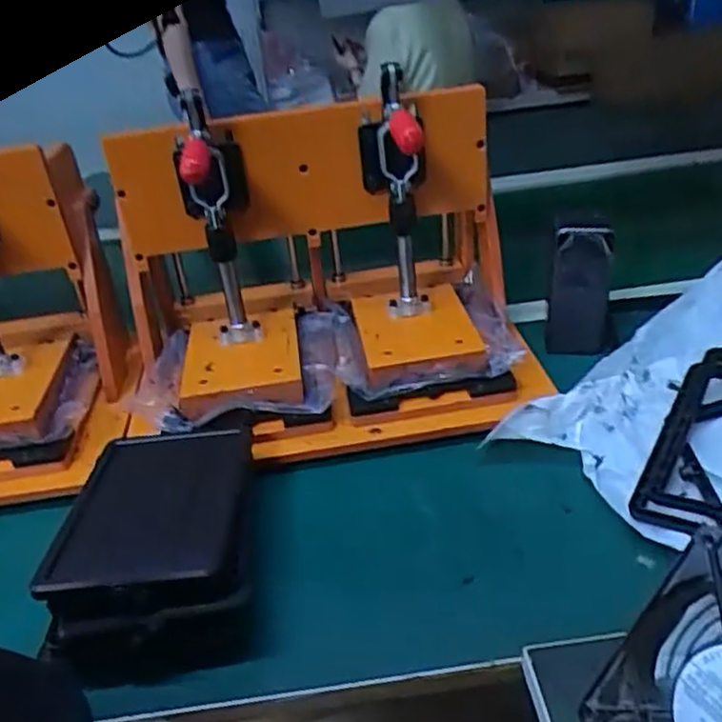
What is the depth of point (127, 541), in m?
0.469
